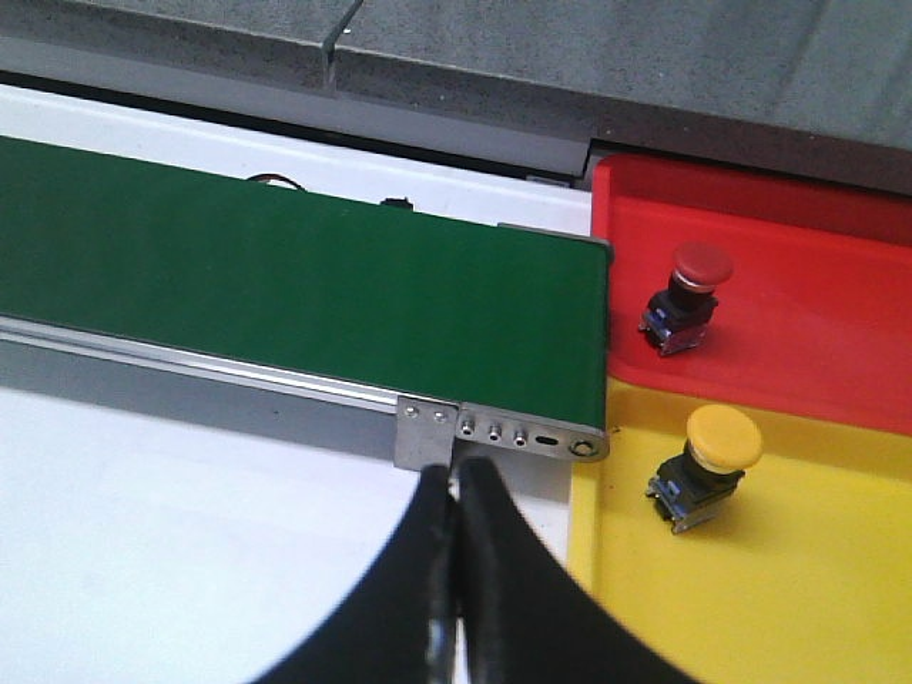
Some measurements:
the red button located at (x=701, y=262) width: 3.5 centimeters.
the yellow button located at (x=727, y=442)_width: 3.6 centimeters.
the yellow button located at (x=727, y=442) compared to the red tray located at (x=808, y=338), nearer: The yellow button.
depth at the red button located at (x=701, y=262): 44.6 centimeters.
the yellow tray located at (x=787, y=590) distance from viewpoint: 38.4 centimeters.
